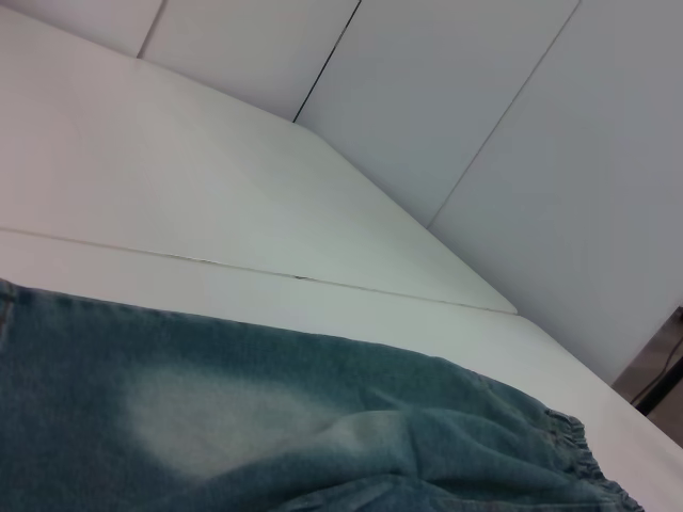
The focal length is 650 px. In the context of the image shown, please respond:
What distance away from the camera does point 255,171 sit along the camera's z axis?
831mm

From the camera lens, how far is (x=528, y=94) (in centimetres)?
102.5

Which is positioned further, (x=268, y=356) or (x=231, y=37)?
(x=231, y=37)

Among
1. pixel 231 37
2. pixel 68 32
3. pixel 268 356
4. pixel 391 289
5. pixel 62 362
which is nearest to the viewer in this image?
pixel 62 362

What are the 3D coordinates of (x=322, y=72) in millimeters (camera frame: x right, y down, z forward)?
(-24, -371, 1289)

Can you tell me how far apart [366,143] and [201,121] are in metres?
0.395

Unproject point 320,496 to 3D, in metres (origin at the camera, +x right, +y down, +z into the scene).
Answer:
(-0.007, 0.115, 0.316)

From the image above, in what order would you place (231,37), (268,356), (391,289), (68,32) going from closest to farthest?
(268,356)
(391,289)
(68,32)
(231,37)

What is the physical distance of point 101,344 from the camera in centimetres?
35.1

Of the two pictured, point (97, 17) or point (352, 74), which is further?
point (352, 74)

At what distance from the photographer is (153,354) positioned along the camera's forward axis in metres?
0.367

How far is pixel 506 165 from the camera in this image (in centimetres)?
103.6

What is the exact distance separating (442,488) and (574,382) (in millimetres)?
451

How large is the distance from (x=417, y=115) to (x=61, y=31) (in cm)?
58.0

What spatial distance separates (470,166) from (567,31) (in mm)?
246

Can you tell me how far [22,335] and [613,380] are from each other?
0.789 m

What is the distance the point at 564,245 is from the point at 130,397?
776 mm

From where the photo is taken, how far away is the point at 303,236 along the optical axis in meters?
0.711

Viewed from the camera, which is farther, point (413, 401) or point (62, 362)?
point (413, 401)

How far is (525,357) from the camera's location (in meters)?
0.755

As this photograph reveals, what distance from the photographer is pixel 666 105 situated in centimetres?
89.6

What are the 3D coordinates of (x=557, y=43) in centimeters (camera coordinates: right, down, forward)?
(34.0, -33.1, 100.4)

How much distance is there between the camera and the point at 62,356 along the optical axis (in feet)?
1.074
